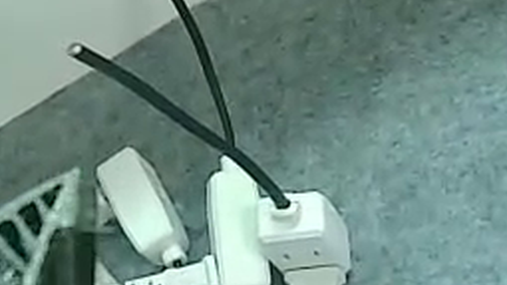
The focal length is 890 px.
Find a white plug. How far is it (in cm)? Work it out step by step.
Location: (132, 190)
Edges: (119, 225), (168, 195)
Span in pixels = sqrt((168 - 119)^2 + (225 - 195)^2) = 57 px
Physical span ≈ 2.6 cm
Distance = focal length * physical span / span in pixels = 890 * 2.6 / 57 = 40.6 cm
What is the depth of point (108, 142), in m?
0.47
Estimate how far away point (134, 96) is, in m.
0.48
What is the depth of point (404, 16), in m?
0.45
